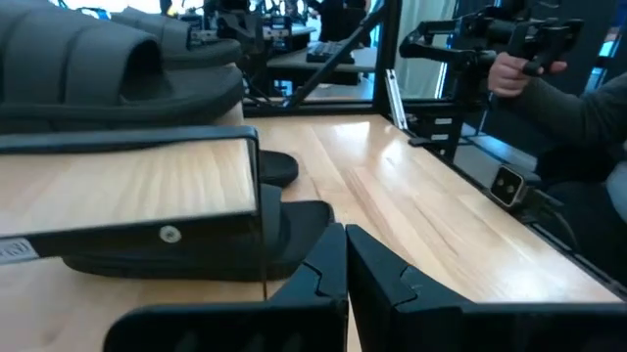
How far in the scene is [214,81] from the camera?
24.1 cm

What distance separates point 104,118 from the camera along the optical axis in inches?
7.11

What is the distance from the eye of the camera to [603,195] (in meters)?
0.761

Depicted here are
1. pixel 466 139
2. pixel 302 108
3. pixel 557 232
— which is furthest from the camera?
pixel 466 139

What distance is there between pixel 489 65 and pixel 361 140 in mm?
396

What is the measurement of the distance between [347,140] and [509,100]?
12.69 inches

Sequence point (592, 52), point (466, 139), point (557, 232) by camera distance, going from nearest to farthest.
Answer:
1. point (557, 232)
2. point (592, 52)
3. point (466, 139)

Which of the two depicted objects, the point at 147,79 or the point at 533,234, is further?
the point at 533,234

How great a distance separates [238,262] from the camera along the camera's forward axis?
281 millimetres

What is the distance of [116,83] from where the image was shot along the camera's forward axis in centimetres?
18.0

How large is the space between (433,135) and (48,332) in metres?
0.808

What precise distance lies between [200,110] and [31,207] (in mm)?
110

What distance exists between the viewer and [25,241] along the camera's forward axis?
119 millimetres

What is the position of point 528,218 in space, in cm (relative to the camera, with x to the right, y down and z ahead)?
(25.9, 4.7, 38.3)

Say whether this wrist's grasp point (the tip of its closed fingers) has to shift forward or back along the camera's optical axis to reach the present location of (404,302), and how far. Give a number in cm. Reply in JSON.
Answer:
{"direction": "back", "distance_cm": 5.2}

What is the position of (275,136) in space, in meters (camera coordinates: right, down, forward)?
(-0.079, -0.086, 0.626)

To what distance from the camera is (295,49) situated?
1.227m

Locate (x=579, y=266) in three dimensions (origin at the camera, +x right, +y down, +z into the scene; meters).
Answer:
(0.271, 0.089, 0.322)

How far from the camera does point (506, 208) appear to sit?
0.402m

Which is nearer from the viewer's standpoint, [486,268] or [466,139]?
[486,268]

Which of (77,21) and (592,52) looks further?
(592,52)

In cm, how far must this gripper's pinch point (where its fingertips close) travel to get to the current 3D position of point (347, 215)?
28.3

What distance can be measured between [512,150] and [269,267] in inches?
122.95

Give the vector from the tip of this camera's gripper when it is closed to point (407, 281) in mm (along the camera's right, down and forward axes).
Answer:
(9, 2, -44)

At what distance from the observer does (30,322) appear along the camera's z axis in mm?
247

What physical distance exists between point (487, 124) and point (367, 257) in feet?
11.610

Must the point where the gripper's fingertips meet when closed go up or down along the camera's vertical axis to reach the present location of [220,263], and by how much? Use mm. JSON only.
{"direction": "down", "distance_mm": 55}
